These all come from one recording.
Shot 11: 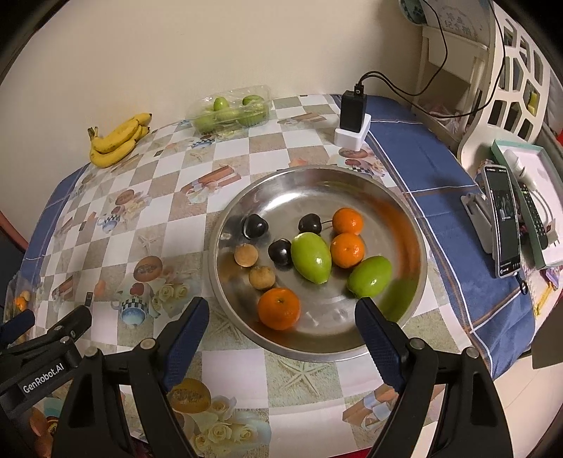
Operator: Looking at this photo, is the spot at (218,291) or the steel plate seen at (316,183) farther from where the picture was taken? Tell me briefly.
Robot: The steel plate seen at (316,183).
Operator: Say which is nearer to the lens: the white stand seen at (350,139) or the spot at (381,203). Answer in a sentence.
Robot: It looks like the spot at (381,203) is nearer.
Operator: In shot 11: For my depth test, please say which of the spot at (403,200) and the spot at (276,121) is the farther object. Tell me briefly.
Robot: Probably the spot at (276,121).
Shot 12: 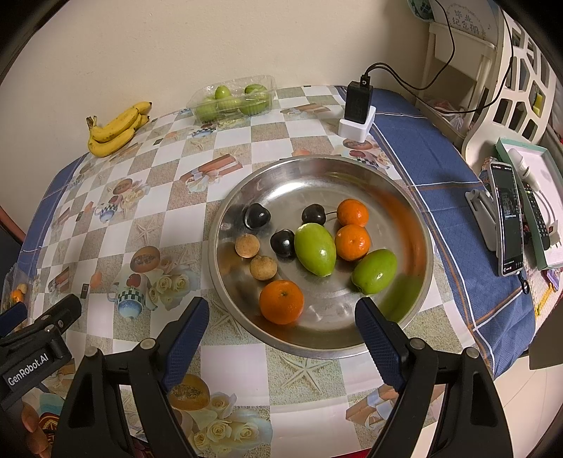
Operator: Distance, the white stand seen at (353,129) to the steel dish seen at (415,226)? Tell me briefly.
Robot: Estimated: 20 cm.
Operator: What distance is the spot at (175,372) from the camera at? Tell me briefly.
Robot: Approximately 6 cm.
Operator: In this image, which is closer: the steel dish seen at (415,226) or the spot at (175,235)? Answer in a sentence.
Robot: That would be the steel dish seen at (415,226).
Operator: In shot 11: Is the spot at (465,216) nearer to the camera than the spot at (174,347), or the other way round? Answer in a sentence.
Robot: The spot at (174,347) is the nearer one.
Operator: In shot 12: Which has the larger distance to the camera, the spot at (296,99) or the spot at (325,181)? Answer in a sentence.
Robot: The spot at (296,99) is more distant.
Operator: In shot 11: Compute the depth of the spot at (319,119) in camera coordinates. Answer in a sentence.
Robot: The camera is 41 cm from the spot at (319,119).
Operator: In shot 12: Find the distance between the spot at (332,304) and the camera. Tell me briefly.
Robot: Roughly 21 cm from the viewpoint.
